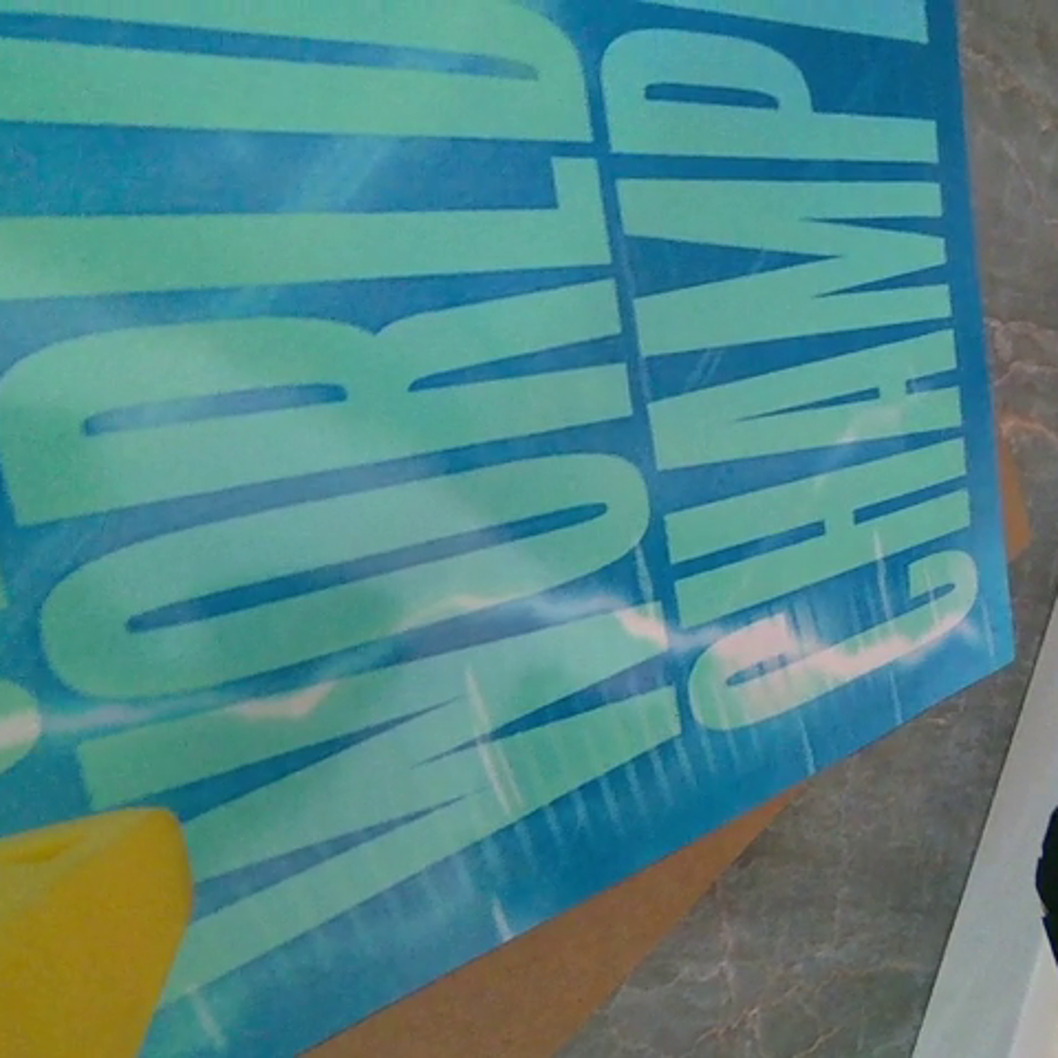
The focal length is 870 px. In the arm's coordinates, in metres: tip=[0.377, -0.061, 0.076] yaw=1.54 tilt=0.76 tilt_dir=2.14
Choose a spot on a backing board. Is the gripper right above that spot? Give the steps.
Backing board: pixel (545, 973)
Spot straight below the gripper: (379, 729)
Offset right in the picture: about 0.032 m
Offset up in the picture: about -0.053 m
Picture right, in the arm's axes = (cos(yaw), sin(yaw)) = (cos(1.54), sin(1.54)) = (0.031, 1.000)
Picture up, in the arm's axes = (-sin(yaw), cos(yaw)) = (-1.000, 0.031)
Move = offset right * picture right + offset up * picture up = 0.032 * (0.031, 1.000) + (-0.053) * (-1.000, 0.031) = (0.054, 0.030) m
Goal = tip + move = (0.377, -0.061) + (0.054, 0.030) = (0.431, -0.031) m
Distance to move = sqrt(0.054^2 + 0.030^2) = 0.062 m
Lined up (within 0.02 m)? 0.062 >= 0.02, so no
